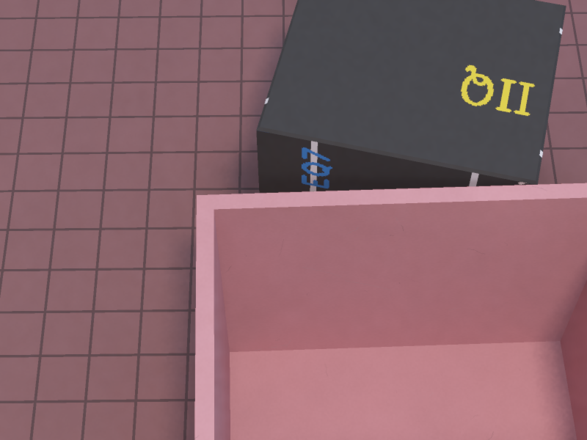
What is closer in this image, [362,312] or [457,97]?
[457,97]

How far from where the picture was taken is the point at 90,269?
1.319ft

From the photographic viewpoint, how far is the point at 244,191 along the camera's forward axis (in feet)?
1.372

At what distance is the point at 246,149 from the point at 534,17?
0.121 m

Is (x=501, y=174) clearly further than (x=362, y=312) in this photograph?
No

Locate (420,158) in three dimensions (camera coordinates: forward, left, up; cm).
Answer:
(32.7, -3.5, 1.7)

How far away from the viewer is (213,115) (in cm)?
43.6

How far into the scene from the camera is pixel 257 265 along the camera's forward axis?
0.335 meters

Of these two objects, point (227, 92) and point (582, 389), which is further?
point (227, 92)

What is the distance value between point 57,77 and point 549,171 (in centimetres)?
18.4

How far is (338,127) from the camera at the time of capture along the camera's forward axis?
1.089 feet

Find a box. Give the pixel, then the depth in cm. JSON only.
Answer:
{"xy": [409, 95], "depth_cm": 33.8}

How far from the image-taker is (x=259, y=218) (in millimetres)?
313

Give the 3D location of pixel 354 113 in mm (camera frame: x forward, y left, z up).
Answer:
(335, -17, 30)

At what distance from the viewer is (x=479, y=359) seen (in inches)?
15.00

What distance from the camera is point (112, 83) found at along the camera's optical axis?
1.455 feet

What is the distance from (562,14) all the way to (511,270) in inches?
3.08

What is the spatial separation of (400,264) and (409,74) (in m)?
0.055
